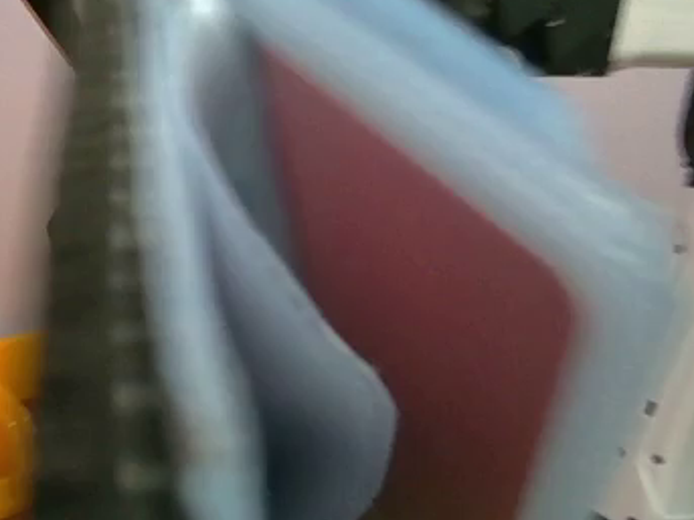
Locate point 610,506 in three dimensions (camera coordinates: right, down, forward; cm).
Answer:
(14.3, 13.6, 46.4)

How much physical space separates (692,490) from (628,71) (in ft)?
1.252

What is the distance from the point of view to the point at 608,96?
2.340 feet

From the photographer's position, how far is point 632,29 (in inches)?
11.56

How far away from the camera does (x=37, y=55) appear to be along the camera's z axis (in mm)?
764

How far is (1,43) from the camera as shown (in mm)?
766

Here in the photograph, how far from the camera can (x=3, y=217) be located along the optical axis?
825mm

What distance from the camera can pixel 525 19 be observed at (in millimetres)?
237

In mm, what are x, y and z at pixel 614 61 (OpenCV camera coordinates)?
(93, -70, 291)

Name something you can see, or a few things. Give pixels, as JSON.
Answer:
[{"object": "red card", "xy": [423, 367]}]

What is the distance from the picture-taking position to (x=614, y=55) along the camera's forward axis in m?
0.287

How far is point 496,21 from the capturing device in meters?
0.232
